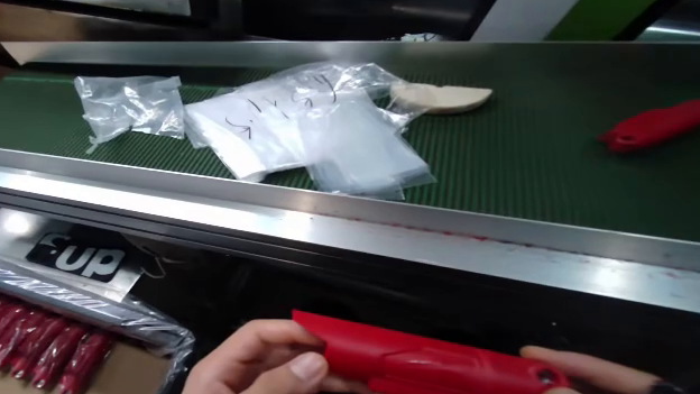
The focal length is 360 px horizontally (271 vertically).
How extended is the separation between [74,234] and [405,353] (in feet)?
1.93

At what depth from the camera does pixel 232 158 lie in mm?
356

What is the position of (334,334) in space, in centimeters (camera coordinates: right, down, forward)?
(-0.7, 9.0, 17.6)

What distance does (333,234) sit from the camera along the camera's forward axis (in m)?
0.31

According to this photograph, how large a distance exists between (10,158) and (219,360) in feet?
1.34

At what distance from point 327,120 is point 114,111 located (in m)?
0.22

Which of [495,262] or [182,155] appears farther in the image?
[182,155]

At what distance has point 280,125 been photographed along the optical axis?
391 mm

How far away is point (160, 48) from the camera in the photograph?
21.57 inches

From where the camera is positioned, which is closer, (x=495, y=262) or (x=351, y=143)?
(x=495, y=262)

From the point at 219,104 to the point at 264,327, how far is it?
35.5 cm

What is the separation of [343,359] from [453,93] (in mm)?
371

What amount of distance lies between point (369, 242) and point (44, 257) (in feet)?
1.76

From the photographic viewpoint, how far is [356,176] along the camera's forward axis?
356mm

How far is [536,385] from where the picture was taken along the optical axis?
188mm

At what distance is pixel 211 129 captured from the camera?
15.11 inches

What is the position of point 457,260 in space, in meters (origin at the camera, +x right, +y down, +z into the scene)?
(0.076, 0.064, 0.300)

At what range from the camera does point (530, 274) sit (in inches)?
11.78

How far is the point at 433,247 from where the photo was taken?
30.5cm

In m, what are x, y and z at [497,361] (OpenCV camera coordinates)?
(0.066, 0.104, 0.190)
